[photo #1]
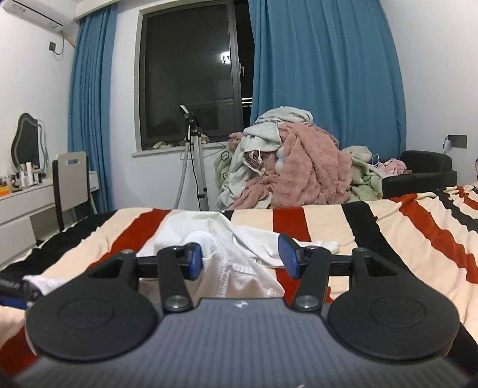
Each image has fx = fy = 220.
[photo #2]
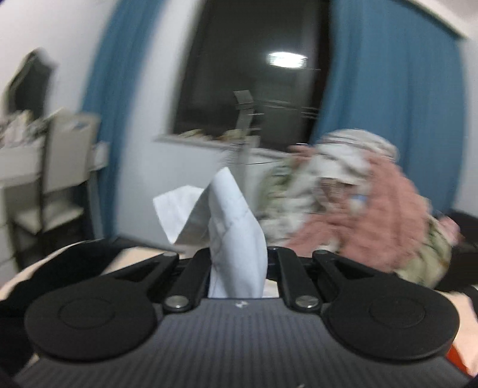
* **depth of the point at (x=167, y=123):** 1.41 m
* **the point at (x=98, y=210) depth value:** 1.35 m
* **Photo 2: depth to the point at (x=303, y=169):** 0.98 m
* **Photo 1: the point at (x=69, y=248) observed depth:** 0.41 m
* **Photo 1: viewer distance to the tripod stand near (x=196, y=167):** 1.46 m
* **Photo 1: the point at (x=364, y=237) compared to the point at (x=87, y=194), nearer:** the point at (x=364, y=237)
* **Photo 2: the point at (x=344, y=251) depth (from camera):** 0.75 m
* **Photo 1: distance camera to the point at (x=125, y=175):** 1.77 m
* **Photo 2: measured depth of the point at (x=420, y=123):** 1.17 m
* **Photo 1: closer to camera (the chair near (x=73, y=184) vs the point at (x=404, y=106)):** the chair near (x=73, y=184)
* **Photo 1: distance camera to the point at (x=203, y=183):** 1.53 m
